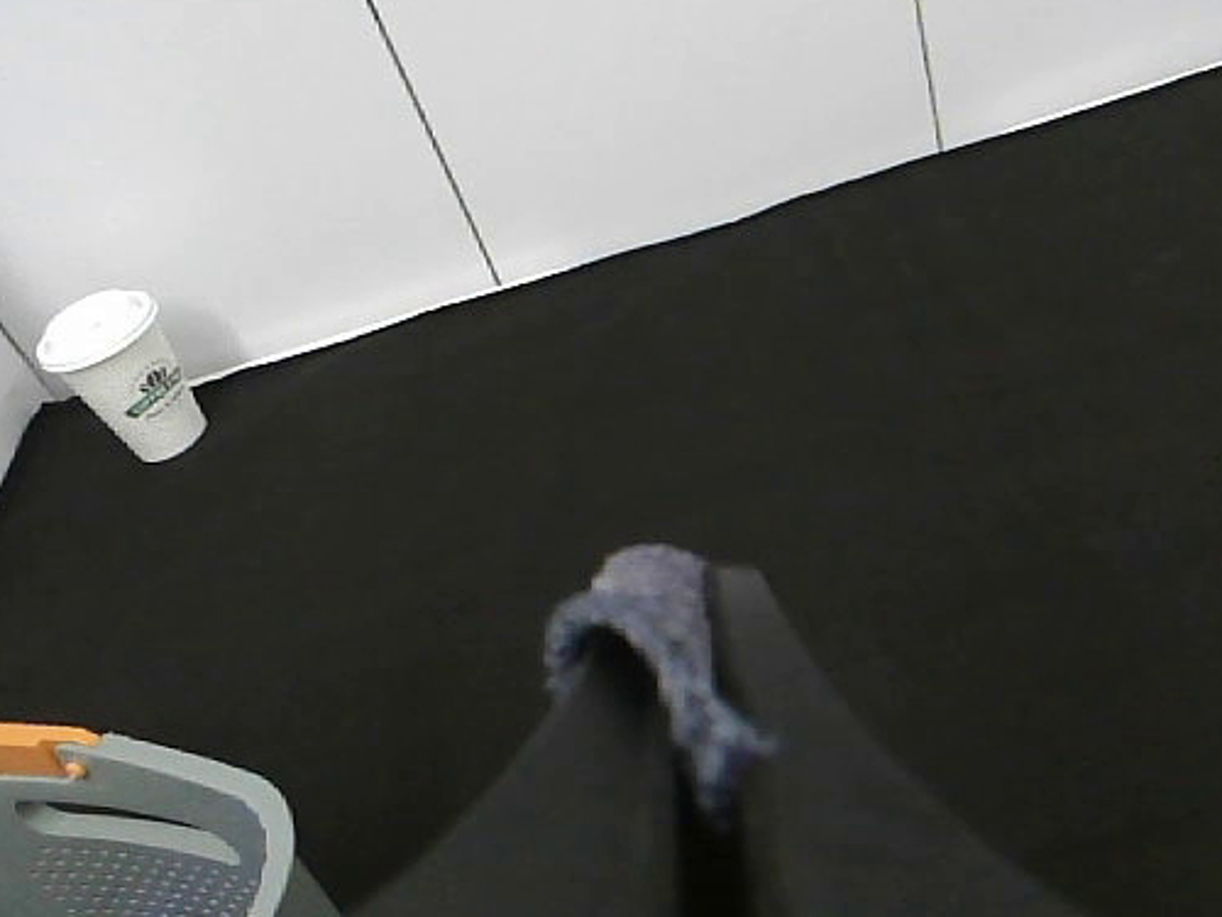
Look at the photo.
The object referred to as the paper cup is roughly 0.136 m long.
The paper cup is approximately 0.076 m in width.
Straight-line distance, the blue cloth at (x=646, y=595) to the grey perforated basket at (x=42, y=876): 0.573 m.
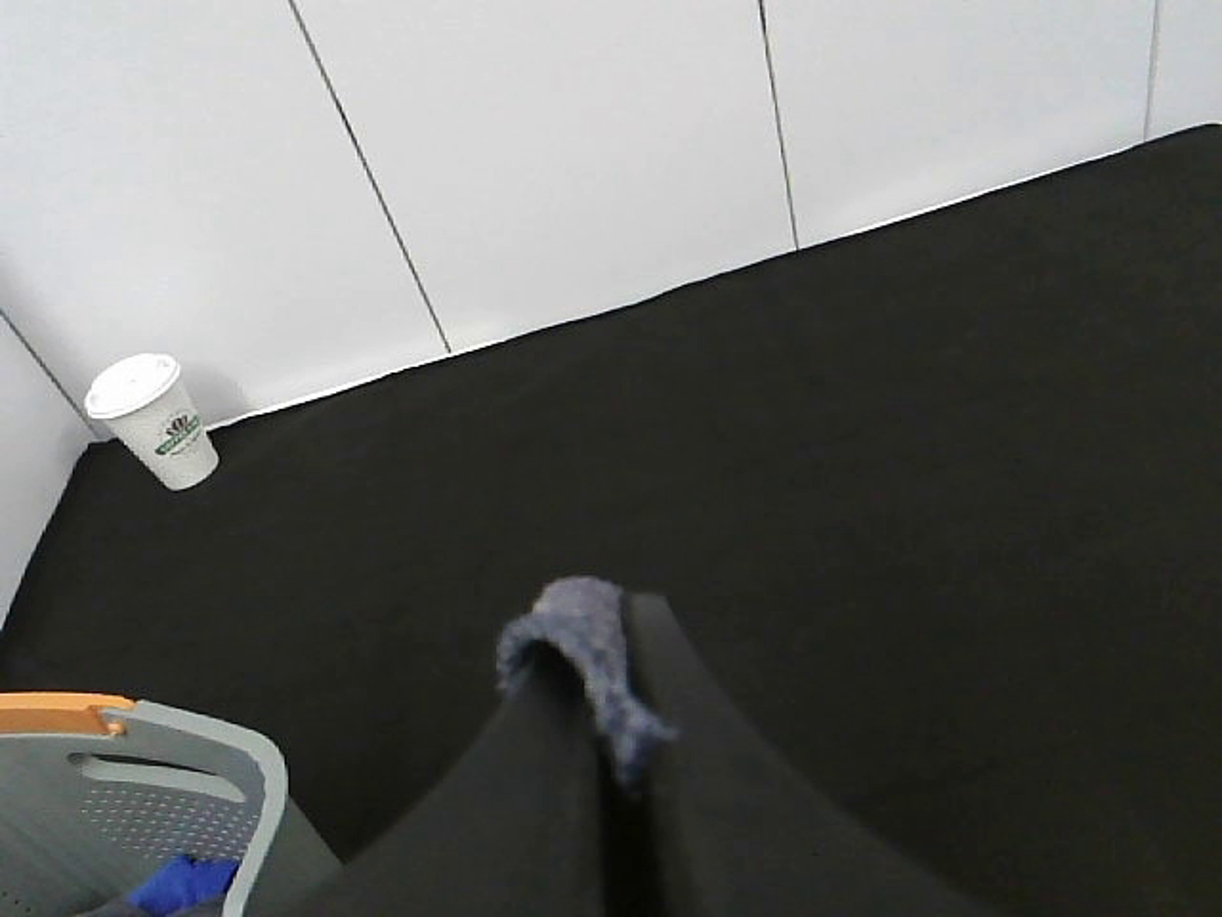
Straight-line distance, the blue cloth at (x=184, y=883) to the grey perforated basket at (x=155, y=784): 0.081 m.
